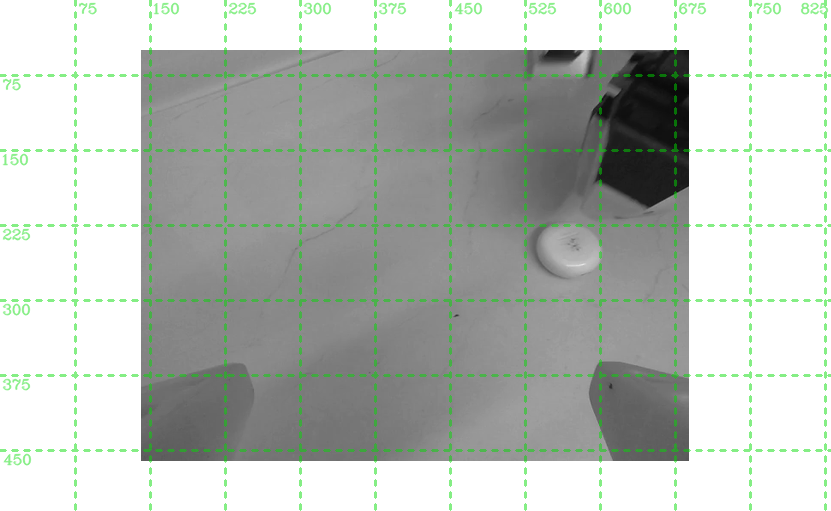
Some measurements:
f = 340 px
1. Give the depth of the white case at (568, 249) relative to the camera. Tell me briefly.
Roughly 26.8 centimeters.
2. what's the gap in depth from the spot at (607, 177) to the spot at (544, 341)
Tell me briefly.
By about 3.9 centimeters.
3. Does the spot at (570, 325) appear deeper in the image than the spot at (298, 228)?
No.
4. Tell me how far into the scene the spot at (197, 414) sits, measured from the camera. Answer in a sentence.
It's 7.4 centimeters away.
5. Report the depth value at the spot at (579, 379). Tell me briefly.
23.1 centimeters or so.
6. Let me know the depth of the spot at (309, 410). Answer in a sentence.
The spot at (309, 410) sits about 22.9 centimeters away.
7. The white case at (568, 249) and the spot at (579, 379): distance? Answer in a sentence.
I get 9.7 centimeters.
